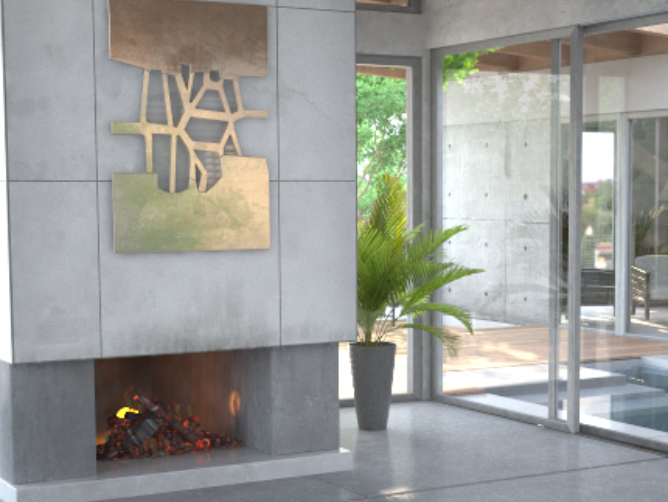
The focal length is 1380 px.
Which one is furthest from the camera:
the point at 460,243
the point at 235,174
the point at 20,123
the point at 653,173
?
the point at 460,243

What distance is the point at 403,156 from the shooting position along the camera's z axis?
1074 centimetres

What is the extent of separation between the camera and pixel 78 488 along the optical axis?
24.1 ft

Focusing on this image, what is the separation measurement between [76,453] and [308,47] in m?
2.61

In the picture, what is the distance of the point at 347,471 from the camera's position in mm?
8090

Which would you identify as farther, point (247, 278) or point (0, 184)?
point (247, 278)

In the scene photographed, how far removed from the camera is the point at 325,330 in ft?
26.3

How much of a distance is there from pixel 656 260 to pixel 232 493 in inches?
122

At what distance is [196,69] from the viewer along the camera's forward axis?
7.55 m

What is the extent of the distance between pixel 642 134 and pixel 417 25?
255 centimetres

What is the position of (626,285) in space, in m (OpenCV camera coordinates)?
(1.90, 0.22, 8.90)

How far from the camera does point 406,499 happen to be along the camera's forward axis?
7338mm

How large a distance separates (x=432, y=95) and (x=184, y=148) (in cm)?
362

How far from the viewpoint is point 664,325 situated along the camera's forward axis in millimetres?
8592

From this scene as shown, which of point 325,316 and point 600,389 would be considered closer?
point 325,316

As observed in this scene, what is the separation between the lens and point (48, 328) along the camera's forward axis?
23.8ft

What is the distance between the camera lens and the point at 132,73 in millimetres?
7425

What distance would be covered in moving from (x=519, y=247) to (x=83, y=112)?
3685mm

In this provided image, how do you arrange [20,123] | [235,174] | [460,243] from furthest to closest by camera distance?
[460,243] → [235,174] → [20,123]

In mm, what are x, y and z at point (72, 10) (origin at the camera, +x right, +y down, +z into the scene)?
(-1350, -1241, 7256)

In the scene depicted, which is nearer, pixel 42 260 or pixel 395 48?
pixel 42 260

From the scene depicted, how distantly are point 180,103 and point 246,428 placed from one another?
2.06 meters

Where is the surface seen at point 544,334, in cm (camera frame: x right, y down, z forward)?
(147, 59, 955)
